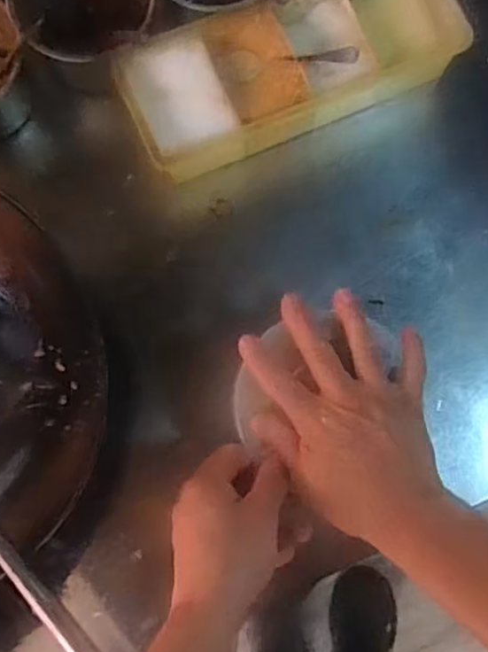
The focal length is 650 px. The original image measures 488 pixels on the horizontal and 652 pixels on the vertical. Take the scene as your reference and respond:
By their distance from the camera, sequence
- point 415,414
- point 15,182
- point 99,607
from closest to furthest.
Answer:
point 415,414, point 99,607, point 15,182

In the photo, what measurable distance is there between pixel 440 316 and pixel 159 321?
26.3 centimetres

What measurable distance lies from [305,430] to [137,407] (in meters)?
0.194

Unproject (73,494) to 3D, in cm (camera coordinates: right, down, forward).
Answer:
(-14.8, 14.7, 58.3)

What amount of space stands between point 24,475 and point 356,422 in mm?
295

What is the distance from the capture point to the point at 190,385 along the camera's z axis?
603 millimetres

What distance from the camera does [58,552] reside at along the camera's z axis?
1.862 feet

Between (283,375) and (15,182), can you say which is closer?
(283,375)

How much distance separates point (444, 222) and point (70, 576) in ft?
1.509

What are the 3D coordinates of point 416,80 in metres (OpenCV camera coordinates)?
(0.165, -0.235, 0.602)

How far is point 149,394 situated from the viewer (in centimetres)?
60.5

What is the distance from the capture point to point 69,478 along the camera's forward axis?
585 millimetres

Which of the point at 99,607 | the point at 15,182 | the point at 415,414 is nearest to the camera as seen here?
the point at 415,414

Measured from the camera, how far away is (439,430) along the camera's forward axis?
587mm

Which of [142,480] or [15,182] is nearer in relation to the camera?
[142,480]

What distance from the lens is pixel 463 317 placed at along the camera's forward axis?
601 millimetres

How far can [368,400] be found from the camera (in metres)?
0.465

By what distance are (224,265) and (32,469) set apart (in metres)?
0.246

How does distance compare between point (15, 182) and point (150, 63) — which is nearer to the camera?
point (150, 63)

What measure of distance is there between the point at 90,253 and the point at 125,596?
30.5cm

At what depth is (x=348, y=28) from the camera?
1.936ft

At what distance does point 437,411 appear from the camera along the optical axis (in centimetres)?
58.9

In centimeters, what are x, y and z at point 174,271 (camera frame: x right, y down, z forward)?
(-6.5, -5.2, 61.5)
